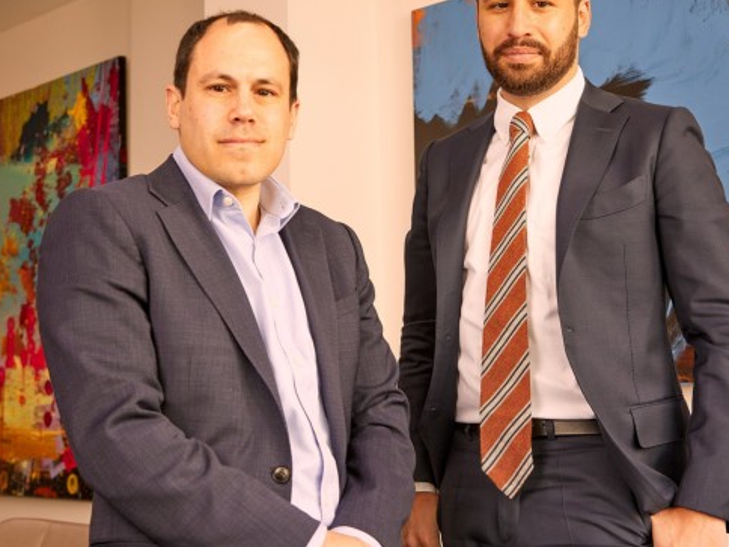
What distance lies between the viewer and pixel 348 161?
14.7 feet

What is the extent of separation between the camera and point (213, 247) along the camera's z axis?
1727mm

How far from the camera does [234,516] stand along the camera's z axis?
154 cm

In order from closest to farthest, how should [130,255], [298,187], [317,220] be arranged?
[130,255] < [317,220] < [298,187]

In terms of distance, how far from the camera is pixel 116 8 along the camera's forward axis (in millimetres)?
5761

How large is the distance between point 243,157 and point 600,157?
24.9 inches

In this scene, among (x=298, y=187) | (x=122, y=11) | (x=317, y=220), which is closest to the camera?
(x=317, y=220)

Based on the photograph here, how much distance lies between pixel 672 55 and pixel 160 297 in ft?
8.21

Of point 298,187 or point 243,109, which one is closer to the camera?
point 243,109

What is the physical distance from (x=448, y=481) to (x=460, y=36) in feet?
8.42

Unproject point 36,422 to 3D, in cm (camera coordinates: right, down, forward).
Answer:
(-167, 76, 579)

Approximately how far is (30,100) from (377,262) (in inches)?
101

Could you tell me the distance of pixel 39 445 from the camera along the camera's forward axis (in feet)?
18.8

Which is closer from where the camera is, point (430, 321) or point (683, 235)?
point (683, 235)

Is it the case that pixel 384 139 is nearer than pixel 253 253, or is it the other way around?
pixel 253 253

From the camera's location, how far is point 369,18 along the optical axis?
466 centimetres

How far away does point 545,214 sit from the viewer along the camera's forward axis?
1997mm

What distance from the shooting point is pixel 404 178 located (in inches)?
178

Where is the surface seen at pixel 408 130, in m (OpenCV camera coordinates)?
(0.18, -0.57, 4.50)

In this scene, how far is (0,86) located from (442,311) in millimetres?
4980

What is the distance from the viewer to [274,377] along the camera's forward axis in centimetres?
168

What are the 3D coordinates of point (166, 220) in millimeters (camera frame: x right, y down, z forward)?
(-299, -80, 1705)

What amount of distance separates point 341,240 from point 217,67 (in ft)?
1.23
